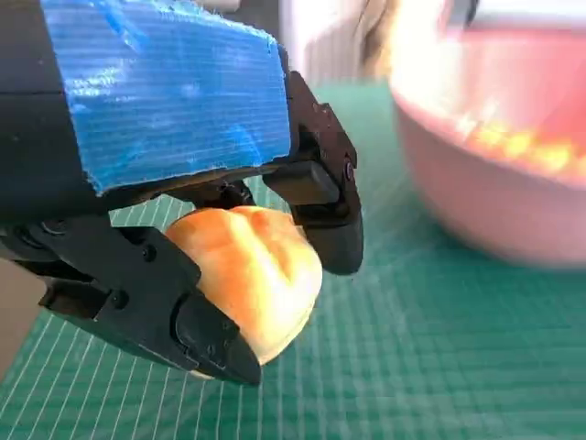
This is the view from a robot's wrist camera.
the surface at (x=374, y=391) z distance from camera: 6.5 inches
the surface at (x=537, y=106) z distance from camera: 11.0 inches
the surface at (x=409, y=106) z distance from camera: 7.4 inches
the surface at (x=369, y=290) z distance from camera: 8.1 inches
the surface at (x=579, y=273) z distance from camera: 8.1 inches
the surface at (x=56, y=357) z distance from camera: 7.3 inches
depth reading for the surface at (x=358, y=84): 16.3 inches
